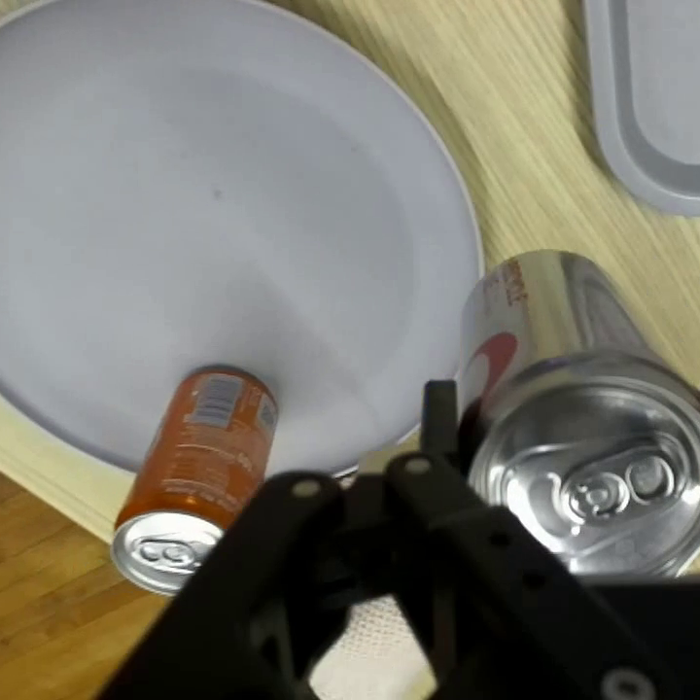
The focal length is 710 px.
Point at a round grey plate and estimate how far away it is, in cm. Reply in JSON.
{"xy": [163, 214], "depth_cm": 33.3}
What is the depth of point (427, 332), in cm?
37.1
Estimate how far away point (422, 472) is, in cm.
11.7
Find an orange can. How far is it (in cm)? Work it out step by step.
Position in the image: (211, 437)
Endpoints: (148, 590), (247, 373)
Apparent size = √((247 − 148)² + (590 − 373)²) = 239 px
True size ≈ 11.3 cm
Distance = focal length × true size / apparent size = 710 × 11.3 / 239 = 33.6 cm
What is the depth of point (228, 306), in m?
0.360
